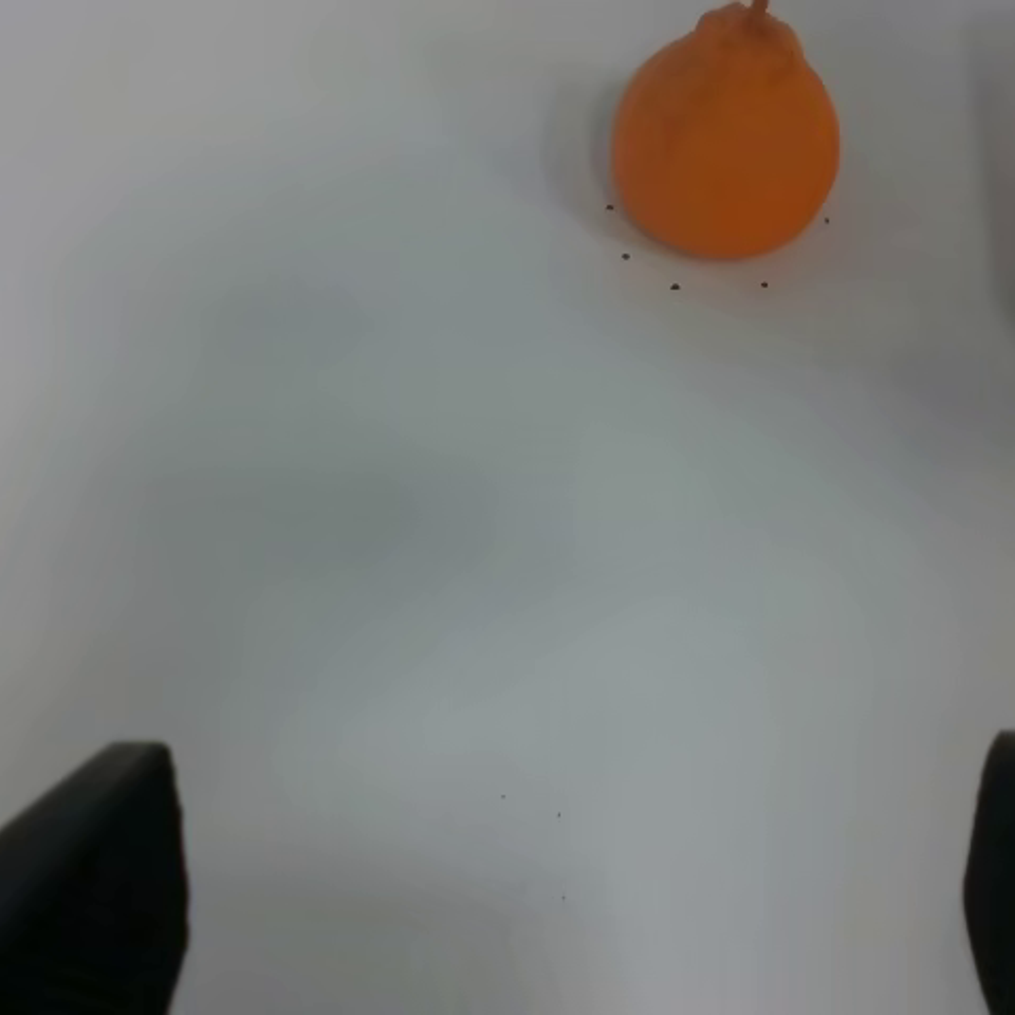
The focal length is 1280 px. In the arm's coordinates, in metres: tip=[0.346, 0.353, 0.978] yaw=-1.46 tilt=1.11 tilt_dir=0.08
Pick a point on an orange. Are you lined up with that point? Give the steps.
Orange: pixel (726, 144)
Where the gripper would land if lowered straight down: below the picture
Gap right in the picture ≈ 0.068 m
Gap up in the picture ≈ 0.314 m
Picture right, in the arm's axes = (cos(yaw), sin(yaw)) = (cos(-1.46), sin(-1.46)) = (0.111, -0.994)
Picture up, in the arm's axes = (-sin(yaw), cos(yaw)) = (0.994, 0.111)
Move = gap right · picture right + gap up · picture up = 0.068 · (0.111, -0.994) + 0.314 · (0.994, 0.111) = (0.320, -0.033) m
New position = tip + move = (0.346, 0.353) + (0.320, -0.033) = (0.666, 0.320) m
Length of the move = √(0.320² + (-0.033)²) = 0.322 m
Lined up (within 0.02 m)? 0.322 ≥ 0.02, so no
